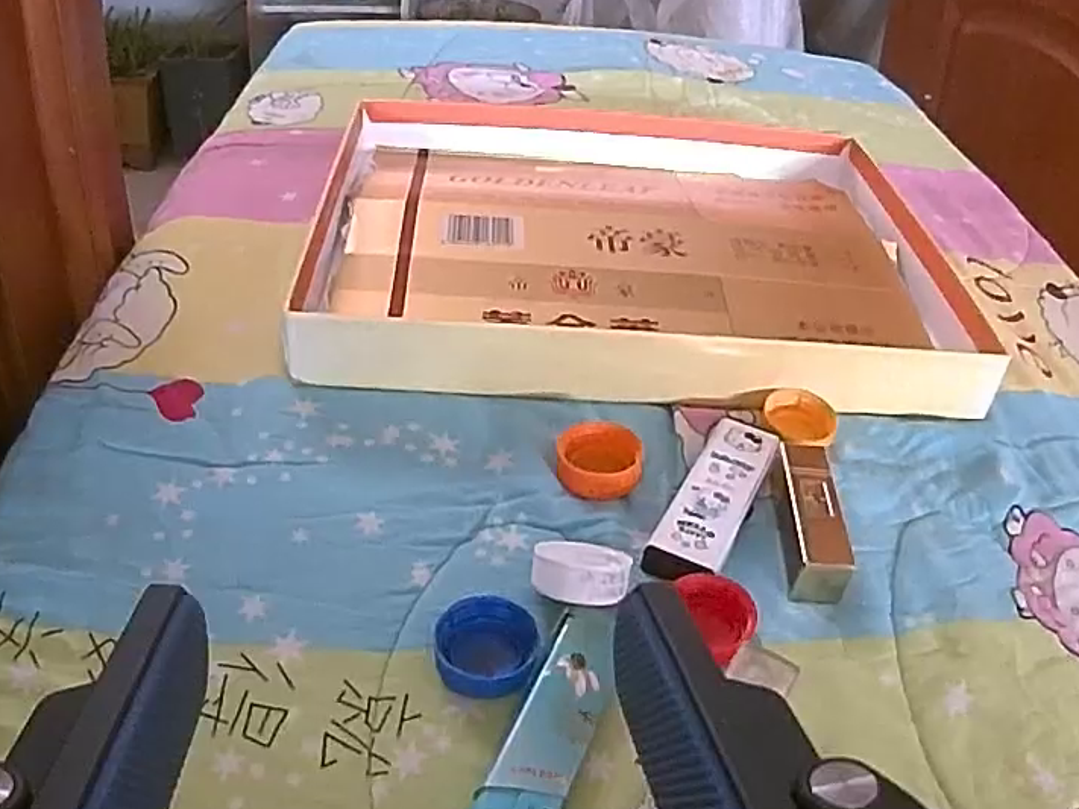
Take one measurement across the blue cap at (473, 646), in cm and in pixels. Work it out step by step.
True span ≈ 3.1 cm
Endpoints: (434, 646), (542, 646)
Apparent span = 542 − 434 = 108 px
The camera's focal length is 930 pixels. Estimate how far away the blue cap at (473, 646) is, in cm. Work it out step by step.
Distance = focal length × true span / apparent span = 930 × 3.1 / 108 = 26.7 cm
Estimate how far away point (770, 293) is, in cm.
41.6
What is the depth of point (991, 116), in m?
0.905
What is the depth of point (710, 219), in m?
0.467
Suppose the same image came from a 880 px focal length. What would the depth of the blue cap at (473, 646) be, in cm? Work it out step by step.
Distance = focal length × true span / apparent span = 880 × 3.1 / 108 = 25.3 cm
